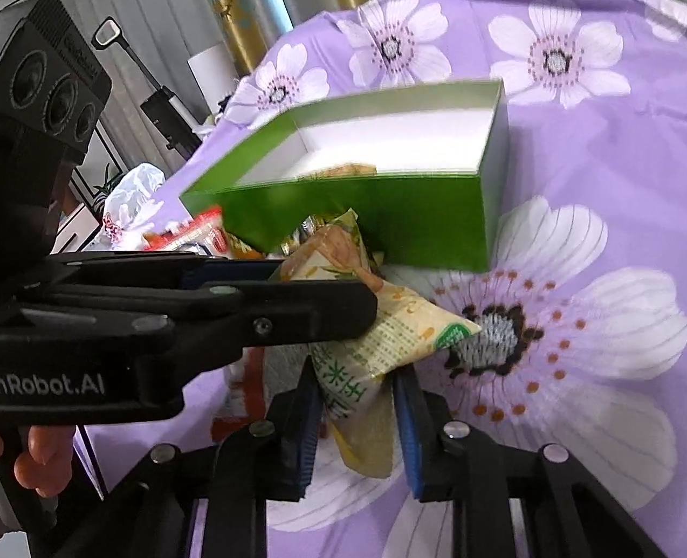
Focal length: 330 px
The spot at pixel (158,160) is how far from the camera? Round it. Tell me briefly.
It's about 185 cm away.
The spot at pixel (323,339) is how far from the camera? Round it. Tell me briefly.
It's about 10 cm away.
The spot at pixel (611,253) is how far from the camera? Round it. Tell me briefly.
It's about 16 cm away.
